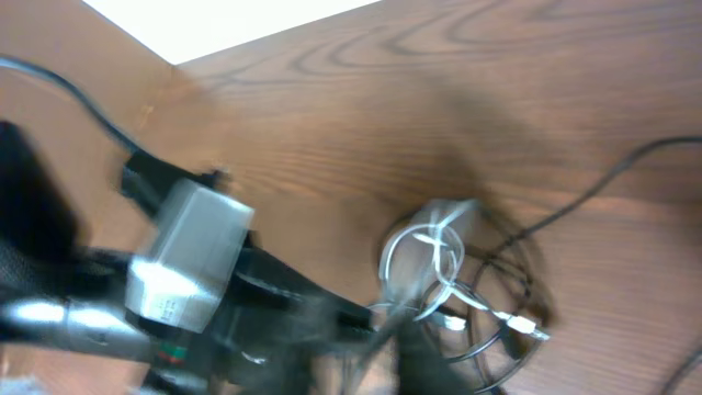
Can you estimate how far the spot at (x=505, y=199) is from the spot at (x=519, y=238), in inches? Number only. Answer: 1.7
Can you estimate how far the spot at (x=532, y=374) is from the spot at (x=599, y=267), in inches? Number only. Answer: 4.1
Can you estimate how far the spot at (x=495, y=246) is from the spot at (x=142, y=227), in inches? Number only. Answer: 26.8
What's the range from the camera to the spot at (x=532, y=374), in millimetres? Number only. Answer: 290
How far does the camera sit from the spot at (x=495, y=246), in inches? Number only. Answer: 13.5
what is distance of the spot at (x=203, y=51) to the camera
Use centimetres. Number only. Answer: 86.8
